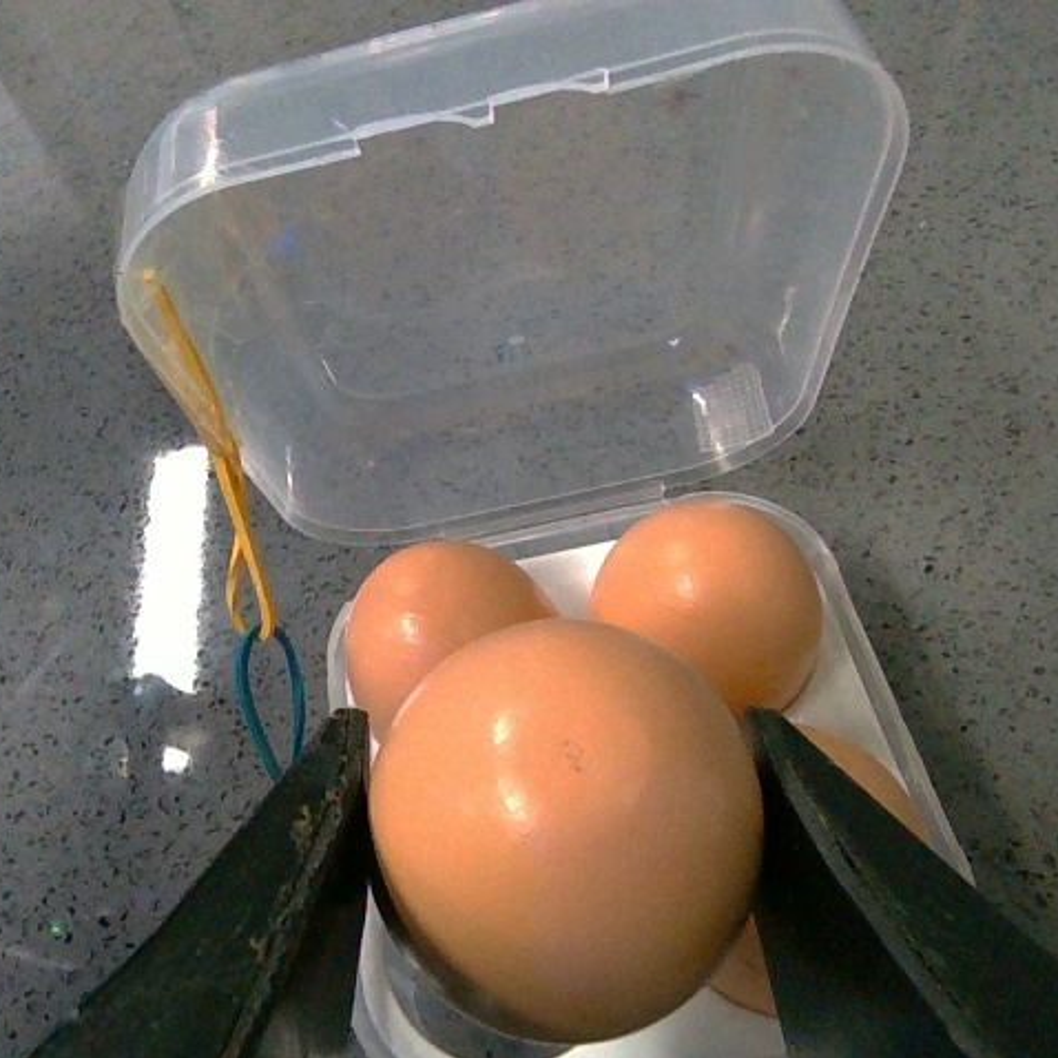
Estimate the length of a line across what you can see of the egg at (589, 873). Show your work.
Physical size ≈ 3.9 cm
Endpoints: (487, 635), (652, 1020)
Size in the image = √((652 - 487)² + (1020 - 635)²) = 419 px
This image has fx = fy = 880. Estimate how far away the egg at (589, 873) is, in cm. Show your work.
Depth = focal length × physical size / size in the image = 880 × 3.9 / 419 = 8.2 cm
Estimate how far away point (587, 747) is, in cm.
8.0
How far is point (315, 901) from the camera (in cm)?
7.6
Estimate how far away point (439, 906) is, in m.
0.080
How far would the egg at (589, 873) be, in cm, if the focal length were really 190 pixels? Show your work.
Depth = focal length × physical size / size in the image = 190 × 3.9 / 419 = 1.8 cm
